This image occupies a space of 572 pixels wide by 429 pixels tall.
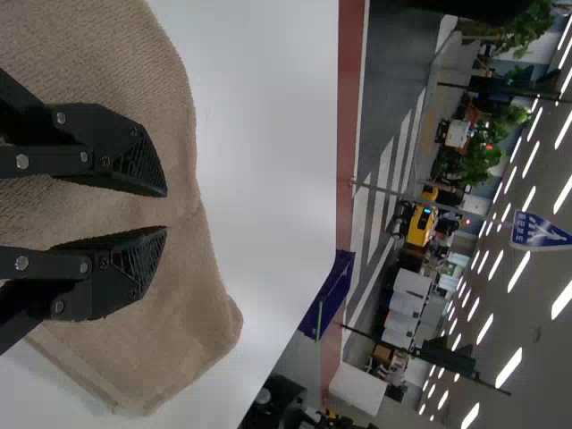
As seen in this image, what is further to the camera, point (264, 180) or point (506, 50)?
point (506, 50)

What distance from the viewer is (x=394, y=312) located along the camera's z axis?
877.3cm

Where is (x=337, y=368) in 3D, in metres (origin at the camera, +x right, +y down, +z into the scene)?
(0.951, 2.885, 6.392)

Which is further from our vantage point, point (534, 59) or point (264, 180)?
point (534, 59)

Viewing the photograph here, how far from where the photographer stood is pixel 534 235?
2.98m

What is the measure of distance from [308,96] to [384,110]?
3993mm

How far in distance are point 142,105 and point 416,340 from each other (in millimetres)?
10254

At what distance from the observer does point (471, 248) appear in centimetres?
902.0

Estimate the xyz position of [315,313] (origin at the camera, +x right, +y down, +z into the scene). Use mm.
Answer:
(179, 617, 2118)

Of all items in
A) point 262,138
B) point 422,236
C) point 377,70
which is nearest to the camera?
point 262,138

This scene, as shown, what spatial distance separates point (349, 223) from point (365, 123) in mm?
1238

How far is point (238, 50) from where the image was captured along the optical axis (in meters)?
0.35

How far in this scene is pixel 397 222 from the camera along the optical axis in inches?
296.92

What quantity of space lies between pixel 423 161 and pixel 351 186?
16.043ft

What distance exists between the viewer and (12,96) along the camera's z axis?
139mm

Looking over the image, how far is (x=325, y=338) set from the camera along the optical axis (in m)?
4.95

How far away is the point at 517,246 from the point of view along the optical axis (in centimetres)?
292.1

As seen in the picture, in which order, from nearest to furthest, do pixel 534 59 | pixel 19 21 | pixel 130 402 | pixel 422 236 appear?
pixel 19 21, pixel 130 402, pixel 422 236, pixel 534 59

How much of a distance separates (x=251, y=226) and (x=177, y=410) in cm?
25.8

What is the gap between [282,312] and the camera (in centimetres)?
68.5

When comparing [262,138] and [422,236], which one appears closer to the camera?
[262,138]

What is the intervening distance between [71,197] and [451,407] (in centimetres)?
911.9

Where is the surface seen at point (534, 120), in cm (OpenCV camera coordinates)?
(701.6, -255.9, 976.7)
